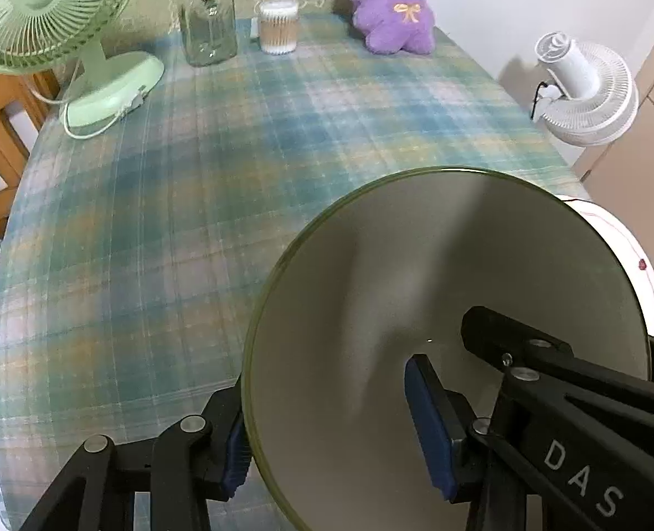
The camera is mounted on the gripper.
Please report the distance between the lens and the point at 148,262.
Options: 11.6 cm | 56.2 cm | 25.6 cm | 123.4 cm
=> 25.6 cm
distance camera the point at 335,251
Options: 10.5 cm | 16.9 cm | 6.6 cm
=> 10.5 cm
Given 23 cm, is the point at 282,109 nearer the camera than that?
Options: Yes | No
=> No
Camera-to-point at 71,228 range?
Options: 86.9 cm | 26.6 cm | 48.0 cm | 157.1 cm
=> 26.6 cm
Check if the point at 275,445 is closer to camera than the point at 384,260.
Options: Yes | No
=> Yes
